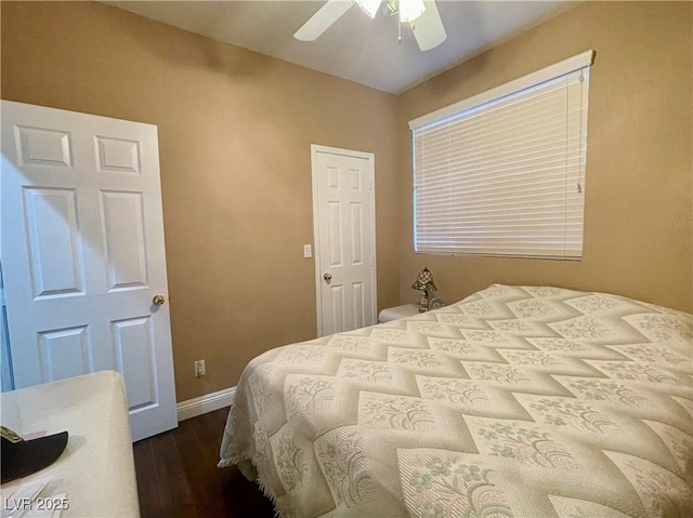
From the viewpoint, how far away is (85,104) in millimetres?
1805

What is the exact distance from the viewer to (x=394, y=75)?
9.08 ft

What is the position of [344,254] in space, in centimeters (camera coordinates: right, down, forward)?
(-2, -4, 294)

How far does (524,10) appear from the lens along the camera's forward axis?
6.48ft

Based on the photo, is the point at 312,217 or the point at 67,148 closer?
the point at 67,148

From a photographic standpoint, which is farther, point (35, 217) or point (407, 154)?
point (407, 154)

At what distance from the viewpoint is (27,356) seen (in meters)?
1.59

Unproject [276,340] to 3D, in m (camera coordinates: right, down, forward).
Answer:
(-0.60, 0.70, 2.59)

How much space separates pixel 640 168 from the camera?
1.74 meters

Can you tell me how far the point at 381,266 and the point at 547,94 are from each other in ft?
6.40

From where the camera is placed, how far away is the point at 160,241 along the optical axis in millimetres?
1962

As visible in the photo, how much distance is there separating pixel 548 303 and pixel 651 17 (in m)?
1.68

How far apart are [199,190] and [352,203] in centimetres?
136

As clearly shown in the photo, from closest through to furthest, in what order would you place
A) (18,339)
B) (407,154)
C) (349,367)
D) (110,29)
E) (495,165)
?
(349,367)
(18,339)
(110,29)
(495,165)
(407,154)

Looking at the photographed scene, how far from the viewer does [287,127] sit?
2541 mm

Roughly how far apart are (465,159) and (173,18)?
2.37 meters

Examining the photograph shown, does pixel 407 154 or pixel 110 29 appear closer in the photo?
pixel 110 29

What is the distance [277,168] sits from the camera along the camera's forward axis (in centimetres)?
251

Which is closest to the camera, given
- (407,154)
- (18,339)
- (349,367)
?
(349,367)

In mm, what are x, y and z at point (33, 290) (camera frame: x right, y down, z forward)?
(-1661, 166, 1593)

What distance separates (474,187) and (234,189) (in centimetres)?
198

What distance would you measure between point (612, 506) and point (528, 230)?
1941 mm

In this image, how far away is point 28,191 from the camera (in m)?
1.57
